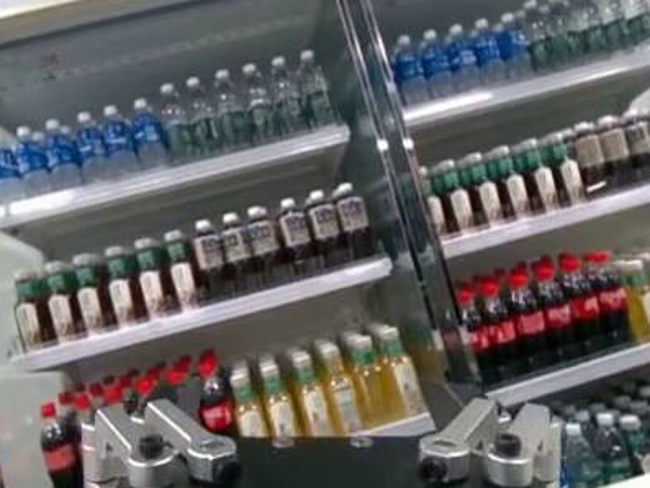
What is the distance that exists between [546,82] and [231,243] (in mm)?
902

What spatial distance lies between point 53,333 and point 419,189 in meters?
0.892

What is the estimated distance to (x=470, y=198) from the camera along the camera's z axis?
1.375 meters

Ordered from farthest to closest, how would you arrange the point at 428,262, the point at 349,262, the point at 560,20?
the point at 560,20 → the point at 349,262 → the point at 428,262

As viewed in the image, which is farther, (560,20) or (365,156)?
(560,20)

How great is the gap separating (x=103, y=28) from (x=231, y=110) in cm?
34.6

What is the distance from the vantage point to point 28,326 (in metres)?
1.171

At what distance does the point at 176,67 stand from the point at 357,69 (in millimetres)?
520

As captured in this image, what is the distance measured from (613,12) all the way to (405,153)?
0.778 meters

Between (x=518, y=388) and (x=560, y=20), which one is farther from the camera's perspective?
(x=560, y=20)

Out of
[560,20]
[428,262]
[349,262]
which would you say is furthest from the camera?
[560,20]

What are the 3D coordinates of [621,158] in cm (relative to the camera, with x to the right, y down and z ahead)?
(74.4, -21.6, 143.1)

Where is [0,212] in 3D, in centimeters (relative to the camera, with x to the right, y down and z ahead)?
(-74.8, -7.4, 118.3)

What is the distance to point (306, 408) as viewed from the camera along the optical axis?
3.963 ft

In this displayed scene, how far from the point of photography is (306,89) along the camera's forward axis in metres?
1.361

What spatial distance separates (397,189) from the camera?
1.201 m

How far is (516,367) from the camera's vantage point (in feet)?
4.263

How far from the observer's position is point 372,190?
1287mm

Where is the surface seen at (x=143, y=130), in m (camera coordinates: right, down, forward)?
(-0.433, -0.270, 1.258)

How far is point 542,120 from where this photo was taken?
1.661 metres

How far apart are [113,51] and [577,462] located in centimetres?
145.4

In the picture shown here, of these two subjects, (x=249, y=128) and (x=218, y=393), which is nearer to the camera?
(x=218, y=393)

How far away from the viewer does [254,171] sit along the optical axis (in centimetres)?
137.9
